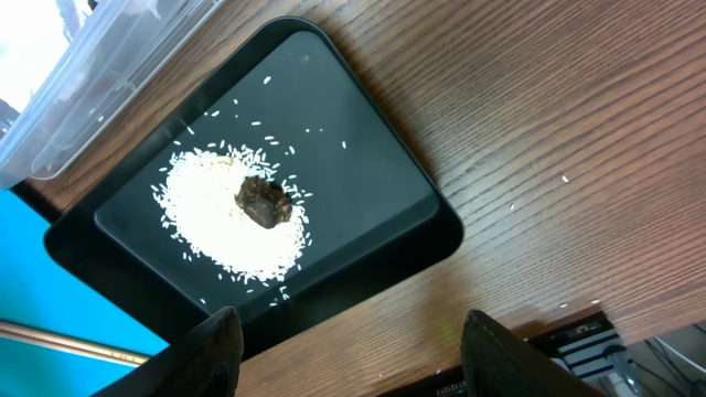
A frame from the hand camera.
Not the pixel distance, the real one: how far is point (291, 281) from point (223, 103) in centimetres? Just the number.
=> 16.4
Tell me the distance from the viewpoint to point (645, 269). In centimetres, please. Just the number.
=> 29.7
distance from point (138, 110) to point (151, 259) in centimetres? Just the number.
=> 13.7
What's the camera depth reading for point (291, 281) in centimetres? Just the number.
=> 32.2
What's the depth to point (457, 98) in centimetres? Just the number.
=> 23.7
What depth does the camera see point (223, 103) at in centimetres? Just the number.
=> 24.5
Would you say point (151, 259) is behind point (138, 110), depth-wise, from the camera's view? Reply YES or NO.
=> YES
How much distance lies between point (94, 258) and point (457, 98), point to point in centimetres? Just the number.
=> 31.0
